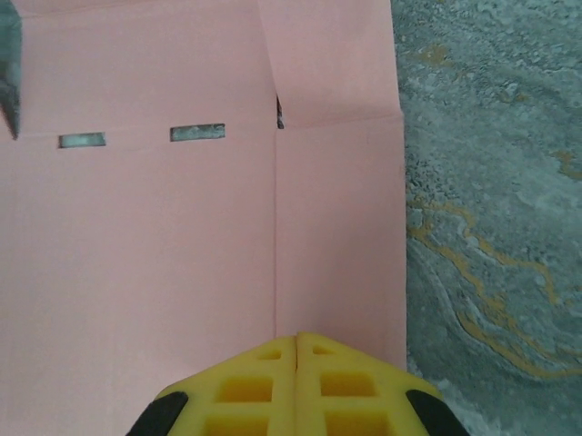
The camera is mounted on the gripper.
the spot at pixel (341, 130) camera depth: 10.7 cm.
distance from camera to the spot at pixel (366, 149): 10.4 cm.
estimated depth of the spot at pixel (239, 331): 11.0 cm.
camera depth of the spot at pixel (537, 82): 10.1 cm.
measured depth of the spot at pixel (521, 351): 9.8 cm.
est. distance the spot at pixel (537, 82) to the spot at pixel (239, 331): 11.4 cm.
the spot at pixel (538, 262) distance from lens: 9.8 cm.
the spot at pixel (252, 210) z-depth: 11.2 cm.
